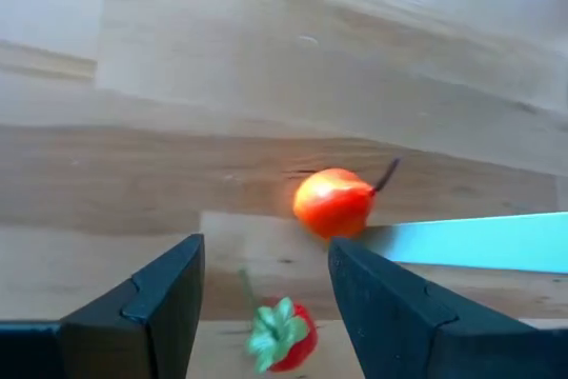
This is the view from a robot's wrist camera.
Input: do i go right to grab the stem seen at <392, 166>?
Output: yep
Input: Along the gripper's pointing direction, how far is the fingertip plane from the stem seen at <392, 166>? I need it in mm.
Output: 73 mm
